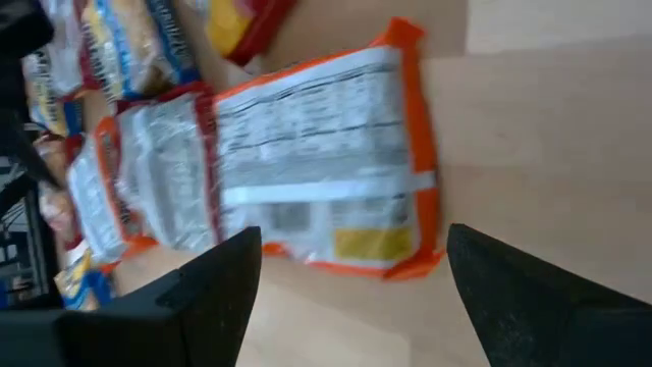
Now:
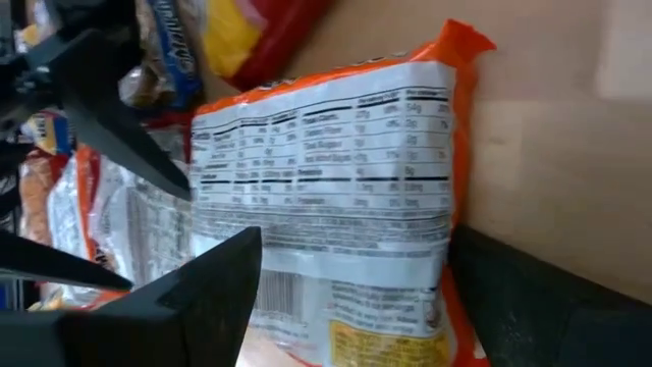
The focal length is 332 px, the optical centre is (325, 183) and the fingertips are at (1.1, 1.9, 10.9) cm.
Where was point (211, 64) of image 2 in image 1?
[213, 47]
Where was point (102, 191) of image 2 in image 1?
[125, 159]
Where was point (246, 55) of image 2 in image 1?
[239, 37]
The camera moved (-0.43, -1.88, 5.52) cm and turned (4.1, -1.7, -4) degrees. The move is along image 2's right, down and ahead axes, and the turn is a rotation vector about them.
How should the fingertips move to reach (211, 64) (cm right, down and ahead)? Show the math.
Same point in image 1: (213, 47)
Lens distortion: small
Without the rotation = (213, 47) rotated by (-4.1, 1.7, 4) degrees = (235, 68)
Parallax in x = 235 - 211 = 24 px
Pixels from centre = 235 - 325 = -90 px
Depth = (focal length * move right - pixels from centre * move ahead) / parallax = (332 * (-0.43) - (-90) * 5.52) / 24 = (-142.76 - (-496.8)) / 24 = 354.04 / 24 = 14.8 cm
Right of the camera = (x - centre x) * depth / focal length = (211 - 325) * 14.8 / 332 = -5.1 cm
Down from the camera = (y - centre y) * depth / focal length = (64 - 183) * 14.8 / 332 = -5.3 cm
From the fingertips = (right, down, depth) - fingertips = (-5.1, -5.3, 14.8) - (1.1, 1.9, 10.9) = (-6.2, -7.2, 3.9) cm
Would the fingertips close on that exact spot? no
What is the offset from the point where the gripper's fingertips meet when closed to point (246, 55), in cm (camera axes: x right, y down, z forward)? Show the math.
Same point in image 1: (239, 37)
Lens distortion: small
Without the rotation = (239, 37) rotated by (-4.1, 1.7, 4) degrees = (261, 60)
Parallax in x = 261 - 246 = 15 px
Pixels from centre = 261 - 325 = -64 px
Depth = (focal length * move right - pixels from centre * move ahead) / parallax = (332 * (-0.43) - (-64) * 5.52) / 15 = (-142.76 - (-353.28)) / 15 = 210.52 / 15 = 14.0 cm
Right of the camera = (x - centre x) * depth / focal length = (246 - 325) * 14.0 / 332 = -3.3 cm
Down from the camera = (y - centre y) * depth / focal length = (55 - 183) * 14.0 / 332 = -5.4 cm
From the fingertips = (right, down, depth) - fingertips = (-3.3, -5.4, 14.0) - (1.1, 1.9, 10.9) = (-4.4, -7.3, 3.1) cm
Would the fingertips close on that exact spot? no
